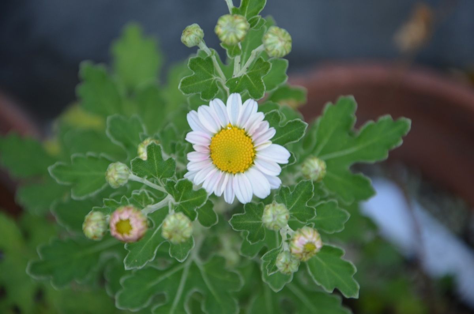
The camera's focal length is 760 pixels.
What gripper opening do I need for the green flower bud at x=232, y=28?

Close to 0.5 inches.

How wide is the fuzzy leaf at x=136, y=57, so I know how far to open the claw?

That'd be about 1.1 inches.

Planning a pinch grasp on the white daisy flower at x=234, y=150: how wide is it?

1.7 inches, roughly.

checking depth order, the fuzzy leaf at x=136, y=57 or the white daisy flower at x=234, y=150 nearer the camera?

Should be the white daisy flower.

